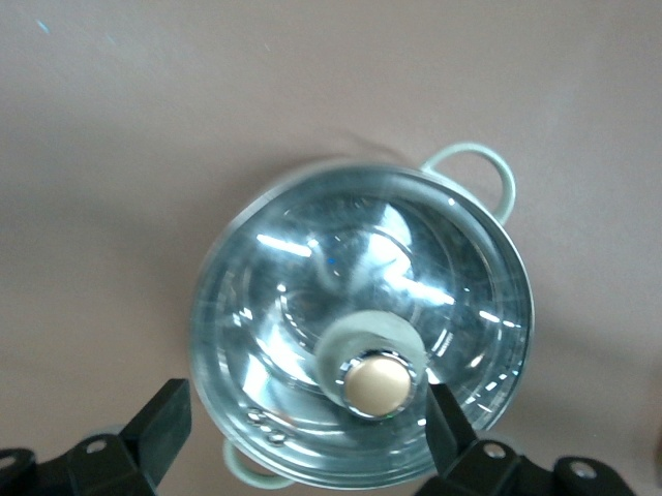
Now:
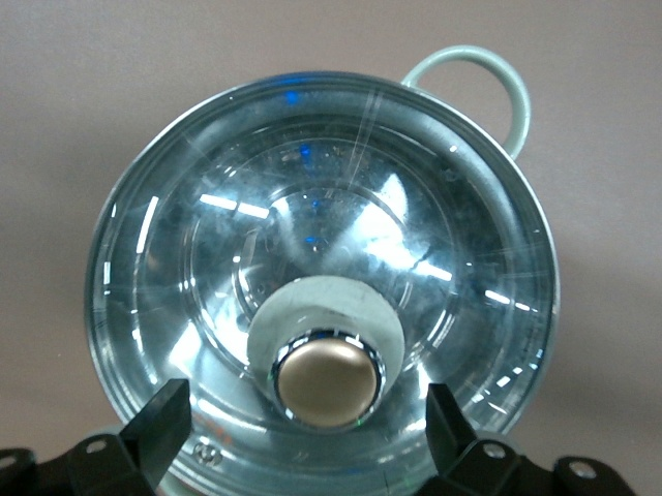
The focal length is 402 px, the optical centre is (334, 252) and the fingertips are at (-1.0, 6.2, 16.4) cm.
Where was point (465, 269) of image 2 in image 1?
[464, 293]
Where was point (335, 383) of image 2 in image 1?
[383, 386]
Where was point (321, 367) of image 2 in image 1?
[374, 375]
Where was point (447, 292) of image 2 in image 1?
[449, 312]
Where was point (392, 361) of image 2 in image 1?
[418, 370]
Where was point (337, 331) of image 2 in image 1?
[382, 350]
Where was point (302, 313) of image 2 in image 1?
[357, 337]
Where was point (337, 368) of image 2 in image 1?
[384, 375]
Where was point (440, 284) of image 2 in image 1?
[442, 308]
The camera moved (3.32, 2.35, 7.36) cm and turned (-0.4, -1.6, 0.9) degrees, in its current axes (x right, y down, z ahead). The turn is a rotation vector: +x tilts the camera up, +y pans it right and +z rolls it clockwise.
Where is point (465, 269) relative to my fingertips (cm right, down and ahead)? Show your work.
In image 1: (464, 293)
Lens distortion: small, but the point shifts too little to triangulate reliably
Depth ≈ 24.8 cm
Right of the camera = (x - centre x) × depth / focal length = (465 - 334) × 24.8 / 402 = 8.1 cm
Down from the camera = (y - centre y) × depth / focal length = (269 - 252) × 24.8 / 402 = 1.0 cm
Offset = (right, down, depth) - fingertips = (8.1, 1.0, 24.8) - (-1.0, 6.2, 16.4) = (9.1, -5.2, 8.4) cm
Between the fingers? no
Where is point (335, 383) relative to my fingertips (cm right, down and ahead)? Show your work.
In image 1: (383, 386)
Lens distortion: small
Without the rotation = (383, 386) rotated by (0.4, 1.6, -0.9) degrees = (396, 383)
Shift in x = 396 - 335 = 61 px
Pixels from centre = 396 - 334 = 62 px
Depth = (focal length × move right - pixels from centre × move ahead) / shift = (402 × 3.32 - 62 × 7.36) / 61 = (1334.64 - 456.32) / 61 = 878.32 / 61 = 14.4 cm
Right of the camera = (x - centre x) × depth / focal length = (335 - 334) × 14.4 / 402 = 0.0 cm
Down from the camera = (y - centre y) × depth / focal length = (383 - 252) × 14.4 / 402 = 4.7 cm
Offset = (right, down, depth) - fingertips = (0.0, 4.7, 14.4) - (-1.0, 6.2, 16.4) = (1.0, -1.5, -2.0) cm
Between the fingers? maybe
